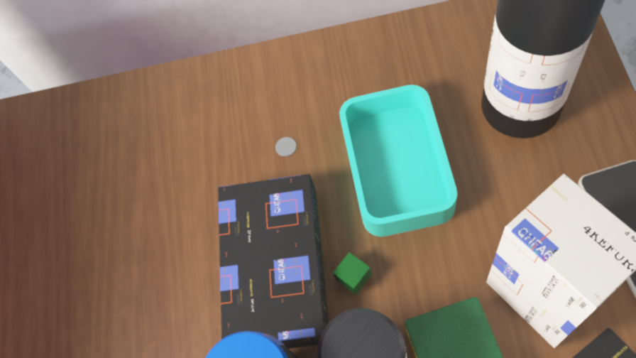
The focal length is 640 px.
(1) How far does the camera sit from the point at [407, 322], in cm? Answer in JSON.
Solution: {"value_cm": 60.7}
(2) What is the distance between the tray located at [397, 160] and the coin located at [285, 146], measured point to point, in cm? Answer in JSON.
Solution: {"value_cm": 13.1}
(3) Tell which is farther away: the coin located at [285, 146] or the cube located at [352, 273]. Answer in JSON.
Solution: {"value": "coin"}
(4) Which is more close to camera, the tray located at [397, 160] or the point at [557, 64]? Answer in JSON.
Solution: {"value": "point at [557, 64]"}
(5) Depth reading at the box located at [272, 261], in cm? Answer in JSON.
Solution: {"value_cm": 64.0}
